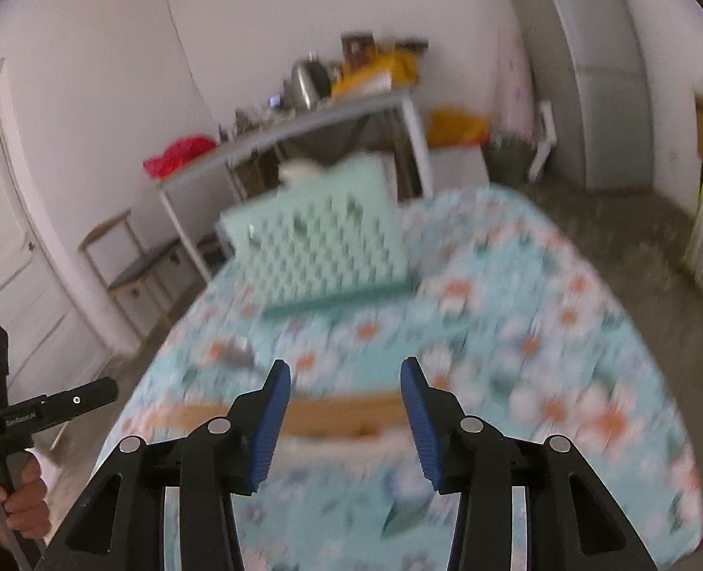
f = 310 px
Input: Farther one, the spot at <124, 378> or the spot at <214, 97>?
Output: spot at <214, 97>
Input: How much further from the camera does the spot at <272, 167> appear to be than the spot at <588, 274> in cm? Round it. Just the number.
Output: 163
Input: Please report the distance between the lens and the spot at <457, 151>. [cm] Round it. Just the number.
Output: 155
Input: Depth of the spot at <557, 326> from the viewer in cm? Round it. Just the number.
Output: 24
Input: Report the depth value at the spot at <570, 154>. [cm] Round it. Just the number.
Output: 137
Input: Say how far the spot at <457, 151> is from the spot at <214, 97>. [cm] Round it. Just the number.
Output: 193
Input: how far away is the spot at <124, 378> from the spot at <557, 326>
[cm] Round it. Just the number.
Output: 176
